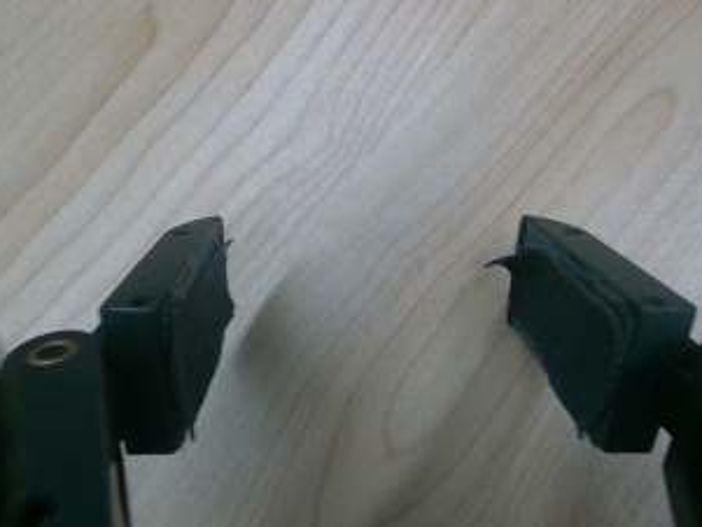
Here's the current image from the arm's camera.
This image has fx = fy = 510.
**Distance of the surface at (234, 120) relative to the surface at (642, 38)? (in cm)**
10.5

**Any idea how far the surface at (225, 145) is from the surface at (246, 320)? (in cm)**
4.7

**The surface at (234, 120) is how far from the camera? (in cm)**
13.1

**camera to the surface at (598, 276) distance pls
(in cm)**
7.6

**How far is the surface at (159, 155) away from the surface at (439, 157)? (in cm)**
7.1

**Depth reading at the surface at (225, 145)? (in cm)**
12.9

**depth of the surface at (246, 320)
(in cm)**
11.3

